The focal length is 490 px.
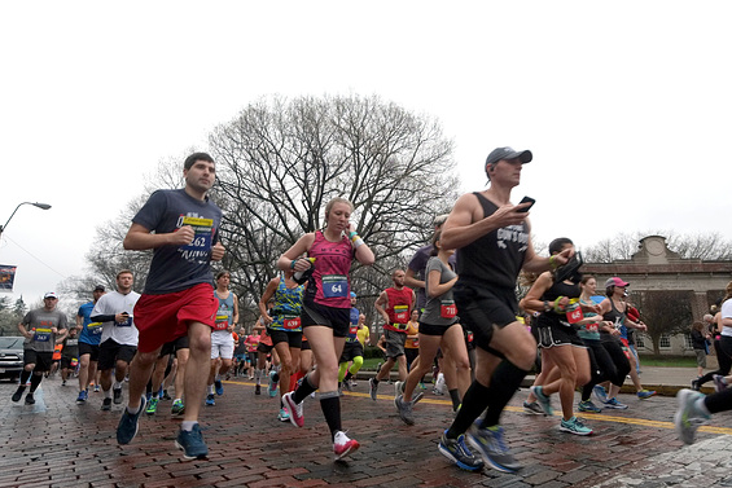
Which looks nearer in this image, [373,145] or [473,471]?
[473,471]

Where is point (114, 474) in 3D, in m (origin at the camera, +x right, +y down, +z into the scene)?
(-1.70, 1.56, 3.41)

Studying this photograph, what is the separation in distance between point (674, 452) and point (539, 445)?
983 millimetres

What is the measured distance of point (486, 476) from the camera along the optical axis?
3129 millimetres

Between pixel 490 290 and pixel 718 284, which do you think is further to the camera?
pixel 718 284

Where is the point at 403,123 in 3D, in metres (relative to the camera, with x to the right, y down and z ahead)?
(2.17, -6.92, 28.25)

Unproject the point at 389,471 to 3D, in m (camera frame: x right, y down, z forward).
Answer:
(0.16, 1.53, 3.30)

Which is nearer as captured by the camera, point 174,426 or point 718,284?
point 174,426

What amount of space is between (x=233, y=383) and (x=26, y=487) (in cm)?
1204

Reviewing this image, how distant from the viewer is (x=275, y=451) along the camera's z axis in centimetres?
408

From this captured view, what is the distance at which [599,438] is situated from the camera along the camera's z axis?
437cm

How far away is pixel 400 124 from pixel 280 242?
417 inches

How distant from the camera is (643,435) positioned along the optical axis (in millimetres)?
4393

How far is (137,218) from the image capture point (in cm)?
392

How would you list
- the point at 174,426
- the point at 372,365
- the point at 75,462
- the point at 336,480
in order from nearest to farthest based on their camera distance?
1. the point at 336,480
2. the point at 75,462
3. the point at 174,426
4. the point at 372,365

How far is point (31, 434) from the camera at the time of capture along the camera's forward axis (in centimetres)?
539

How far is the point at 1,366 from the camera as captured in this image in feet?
55.1

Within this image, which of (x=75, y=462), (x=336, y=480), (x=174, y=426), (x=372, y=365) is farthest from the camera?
(x=372, y=365)

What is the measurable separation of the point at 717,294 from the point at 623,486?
116 feet

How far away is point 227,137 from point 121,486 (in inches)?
1082

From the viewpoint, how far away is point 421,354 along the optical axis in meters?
5.06

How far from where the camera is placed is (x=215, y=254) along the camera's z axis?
4101 millimetres

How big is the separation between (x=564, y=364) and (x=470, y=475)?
2.16 m
